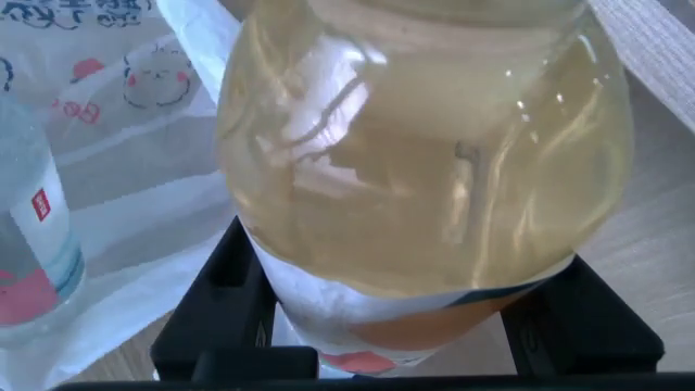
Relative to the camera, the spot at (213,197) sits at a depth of 288 mm.
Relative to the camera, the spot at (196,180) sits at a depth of 292 mm.
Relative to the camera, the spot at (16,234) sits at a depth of 130 mm.
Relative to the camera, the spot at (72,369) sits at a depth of 192 mm.
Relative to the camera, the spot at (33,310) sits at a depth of 174 mm.
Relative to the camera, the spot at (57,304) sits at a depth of 188 mm.
